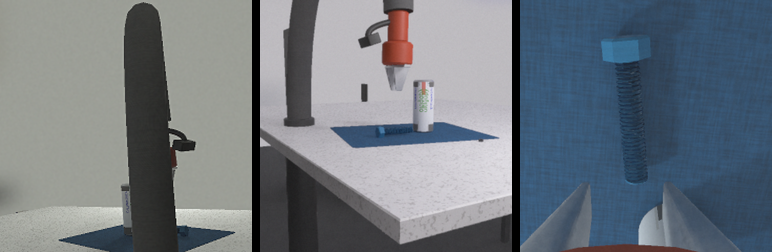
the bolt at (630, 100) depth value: 20cm.
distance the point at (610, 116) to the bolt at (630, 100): 3cm.
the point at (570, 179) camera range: 23cm.
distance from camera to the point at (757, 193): 24cm.
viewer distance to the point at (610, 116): 22cm.
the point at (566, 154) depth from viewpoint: 23cm.
